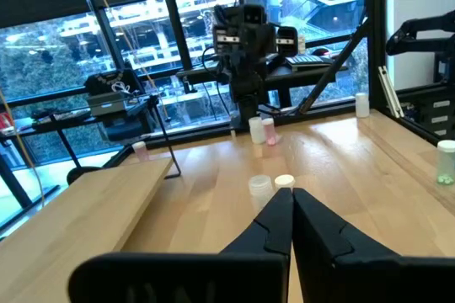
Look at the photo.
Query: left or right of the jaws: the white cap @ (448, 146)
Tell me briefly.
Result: Right, that's it.
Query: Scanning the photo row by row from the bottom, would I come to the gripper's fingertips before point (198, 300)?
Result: No.
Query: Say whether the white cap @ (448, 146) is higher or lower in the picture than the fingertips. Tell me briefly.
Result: In the picture, the white cap @ (448, 146) appears higher than the fingertips.
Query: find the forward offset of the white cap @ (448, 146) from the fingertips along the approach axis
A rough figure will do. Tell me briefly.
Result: About 10 inches.
